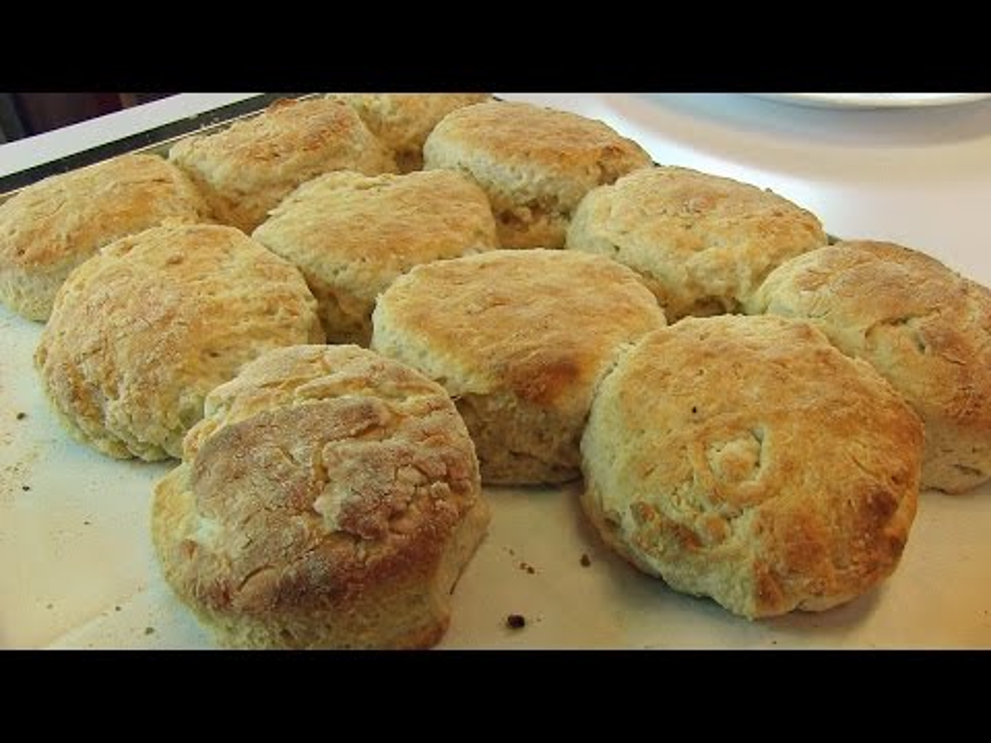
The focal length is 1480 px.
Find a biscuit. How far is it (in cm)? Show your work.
Pixel: (752, 465)
Edges: (591, 415), (913, 514)
Apparent size = sqrt((913 - 591)^2 + (514 - 415)^2) = 337 px
Real size: about 7.2 cm
Distance = focal length * real size / apparent size = 1480 * 7.2 / 337 = 31.6 cm
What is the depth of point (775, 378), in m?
0.327
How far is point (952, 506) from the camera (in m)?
0.342
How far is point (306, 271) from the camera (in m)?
0.380
